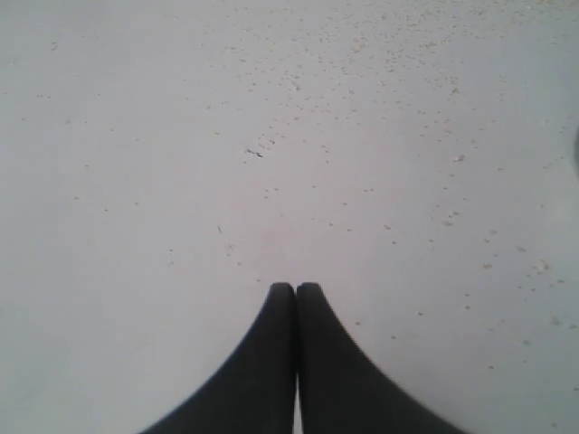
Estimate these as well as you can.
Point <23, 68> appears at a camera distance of 0.403 metres.
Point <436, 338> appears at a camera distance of 0.224 metres.
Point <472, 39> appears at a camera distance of 0.390 metres.
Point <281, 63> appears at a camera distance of 0.385 metres.
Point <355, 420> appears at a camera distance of 0.061 metres.
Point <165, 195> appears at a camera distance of 0.296 metres.
